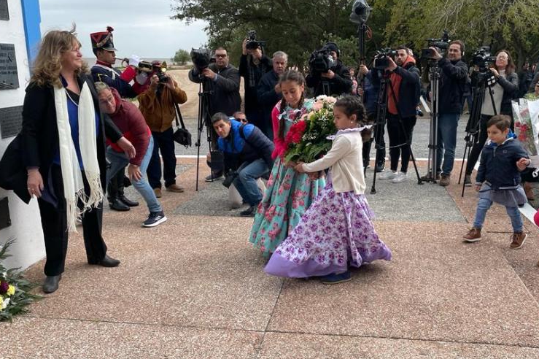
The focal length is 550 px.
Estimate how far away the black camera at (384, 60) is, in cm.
712.5
